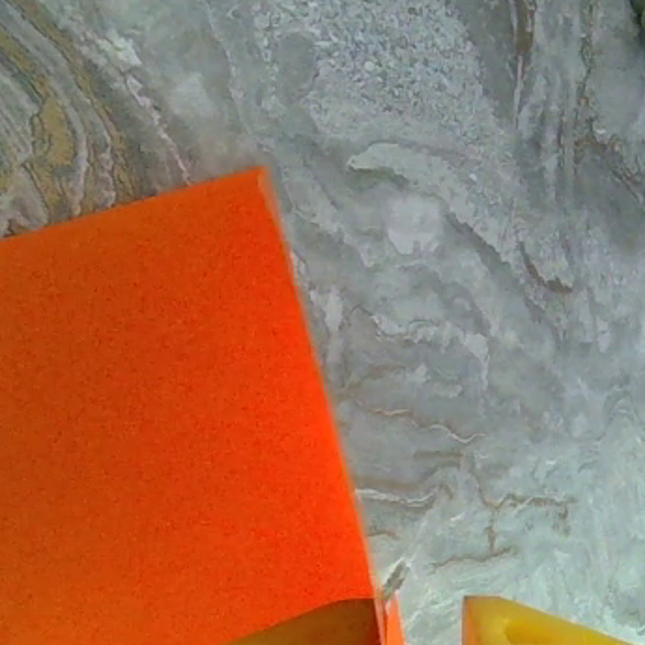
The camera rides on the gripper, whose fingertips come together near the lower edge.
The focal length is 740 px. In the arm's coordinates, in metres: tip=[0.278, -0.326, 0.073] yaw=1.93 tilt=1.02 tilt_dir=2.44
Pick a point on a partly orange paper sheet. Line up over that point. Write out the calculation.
Partly orange paper sheet: at (71, 472)
Spot straight below the gripper: (163, 567)
Offset right in the picture ≈ -0.015 m
Offset up in the picture ≈ 0.019 m
Picture right, in the arm's axes = (cos(yaw), sin(yaw)) = (cos(1.93), sin(1.93)) = (-0.352, 0.936)
Picture up, in the arm's axes = (-sin(yaw), cos(yaw)) = (-0.936, -0.352)
Move = offset right × picture right + offset up × picture up = -0.015 × (-0.352, 0.936) + 0.019 × (-0.936, -0.352) = (-0.013, -0.021) m
Goal = tip + move = (0.278, -0.326) + (-0.013, -0.021) = (0.265, -0.347) m
Length of the move = √((-0.013)² + (-0.021)²) = 0.025 m
Lined up before moving (within 0.02 m)? 0.025 ≥ 0.02, so no
